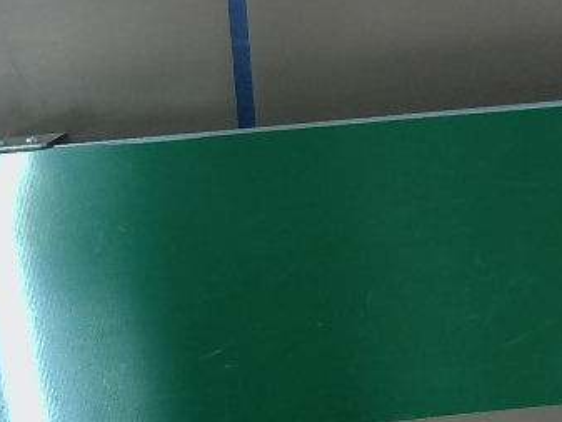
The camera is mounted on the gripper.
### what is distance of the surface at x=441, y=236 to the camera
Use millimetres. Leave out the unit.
382

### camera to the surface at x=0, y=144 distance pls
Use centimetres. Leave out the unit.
36.6

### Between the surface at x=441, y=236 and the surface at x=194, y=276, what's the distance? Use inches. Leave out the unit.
4.7

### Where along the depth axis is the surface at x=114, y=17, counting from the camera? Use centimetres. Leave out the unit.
41.0

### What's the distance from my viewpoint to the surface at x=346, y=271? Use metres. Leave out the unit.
0.378

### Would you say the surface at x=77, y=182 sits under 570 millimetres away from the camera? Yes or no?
yes

